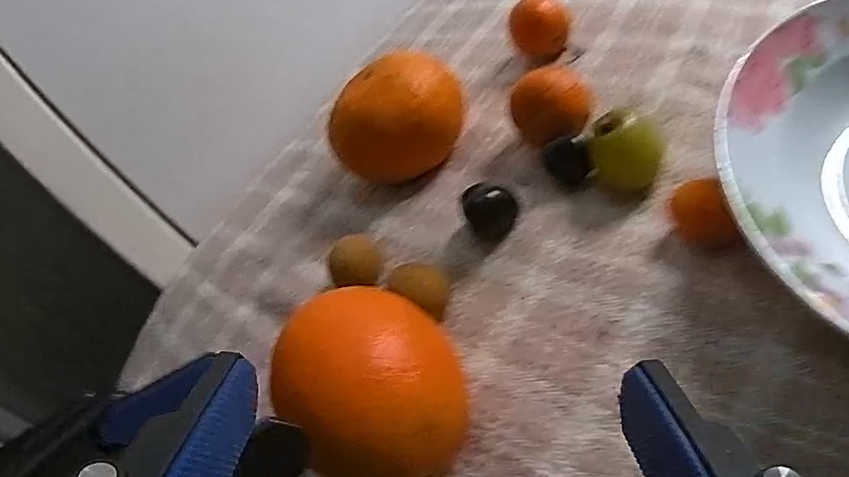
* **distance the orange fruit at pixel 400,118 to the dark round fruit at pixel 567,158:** 8.2 cm.
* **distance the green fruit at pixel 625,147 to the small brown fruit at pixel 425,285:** 9.6 cm.
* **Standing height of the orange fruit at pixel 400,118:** 5.1 cm.
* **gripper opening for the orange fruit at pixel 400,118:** 6.4 cm.
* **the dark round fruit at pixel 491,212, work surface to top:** 1.8 cm.
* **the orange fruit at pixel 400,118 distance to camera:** 26.6 cm.
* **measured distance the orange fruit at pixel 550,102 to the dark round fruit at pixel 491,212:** 5.8 cm.
